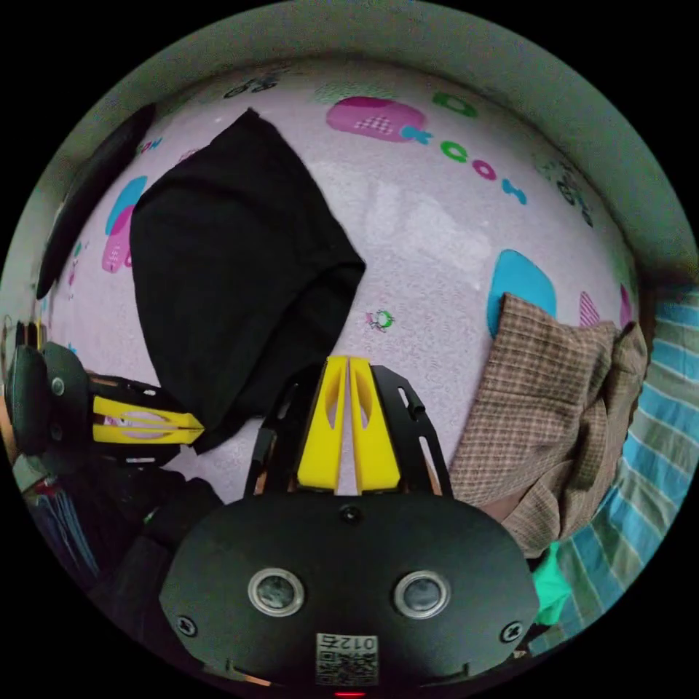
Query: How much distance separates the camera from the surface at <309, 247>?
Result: 17 centimetres.
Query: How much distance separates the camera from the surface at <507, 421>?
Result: 19 centimetres.
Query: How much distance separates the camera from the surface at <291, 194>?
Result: 16 centimetres.
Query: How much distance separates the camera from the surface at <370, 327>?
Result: 19 centimetres.
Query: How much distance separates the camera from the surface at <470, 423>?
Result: 19 centimetres.
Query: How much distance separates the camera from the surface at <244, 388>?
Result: 18 centimetres.
